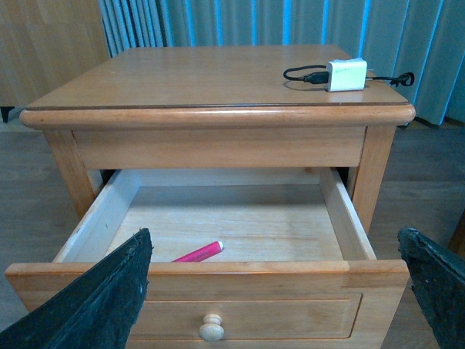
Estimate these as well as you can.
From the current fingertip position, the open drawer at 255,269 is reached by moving 0.1 cm left, 14.9 cm down and 11.9 cm forward.
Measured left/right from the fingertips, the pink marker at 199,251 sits 7.4 cm left.
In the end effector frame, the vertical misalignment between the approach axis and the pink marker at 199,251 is 24.0 cm down.
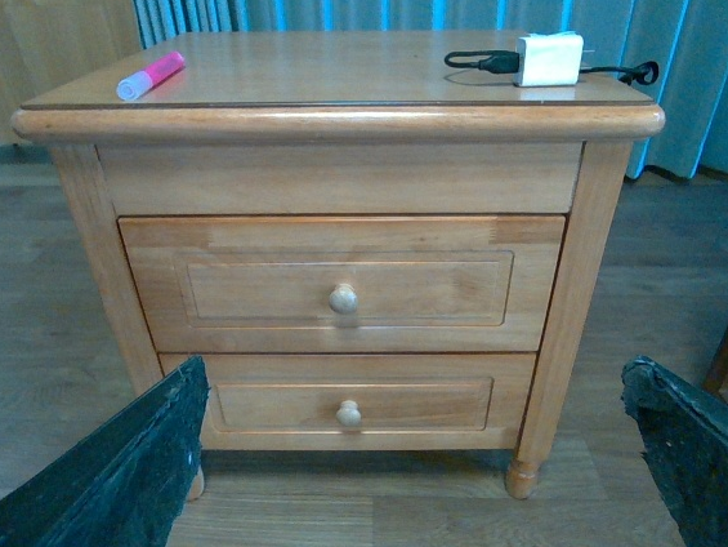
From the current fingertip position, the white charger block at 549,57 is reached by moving 13.7 cm right, 0.1 cm up and 35.7 cm forward.
